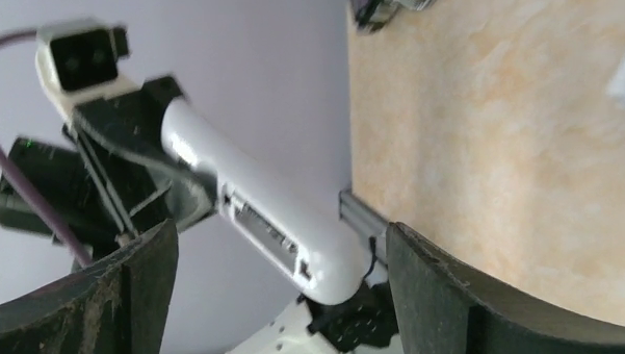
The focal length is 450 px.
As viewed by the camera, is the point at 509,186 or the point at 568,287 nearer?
the point at 568,287

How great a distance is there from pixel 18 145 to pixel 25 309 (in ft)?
0.994

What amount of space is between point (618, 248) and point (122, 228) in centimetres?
32.8

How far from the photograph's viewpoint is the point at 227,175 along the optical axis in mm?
214

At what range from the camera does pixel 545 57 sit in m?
0.344

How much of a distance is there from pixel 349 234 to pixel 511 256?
0.279 metres

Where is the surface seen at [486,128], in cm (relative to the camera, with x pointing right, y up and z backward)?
(16.0, 4.5, -42.1)

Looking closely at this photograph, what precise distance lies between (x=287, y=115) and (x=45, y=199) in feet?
1.554

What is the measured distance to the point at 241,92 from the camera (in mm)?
721

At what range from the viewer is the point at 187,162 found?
23.5cm

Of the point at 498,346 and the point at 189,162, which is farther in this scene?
the point at 189,162

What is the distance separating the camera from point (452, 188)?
1.592 feet

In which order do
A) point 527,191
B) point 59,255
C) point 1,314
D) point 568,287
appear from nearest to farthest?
point 1,314 → point 568,287 → point 527,191 → point 59,255

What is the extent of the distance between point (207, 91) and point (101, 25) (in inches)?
16.50

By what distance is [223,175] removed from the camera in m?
0.216

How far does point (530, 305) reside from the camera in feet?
0.277

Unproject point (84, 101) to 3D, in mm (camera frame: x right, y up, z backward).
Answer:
(-142, 47, -272)

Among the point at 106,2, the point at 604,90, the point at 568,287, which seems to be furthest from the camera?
the point at 106,2

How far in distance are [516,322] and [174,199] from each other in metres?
0.207

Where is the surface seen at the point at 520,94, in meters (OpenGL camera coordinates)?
(0.170, 0.068, -0.374)

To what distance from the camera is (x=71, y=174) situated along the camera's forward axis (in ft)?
1.085

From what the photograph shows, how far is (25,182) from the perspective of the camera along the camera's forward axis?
1.006ft

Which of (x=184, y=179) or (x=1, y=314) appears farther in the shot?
(x=184, y=179)
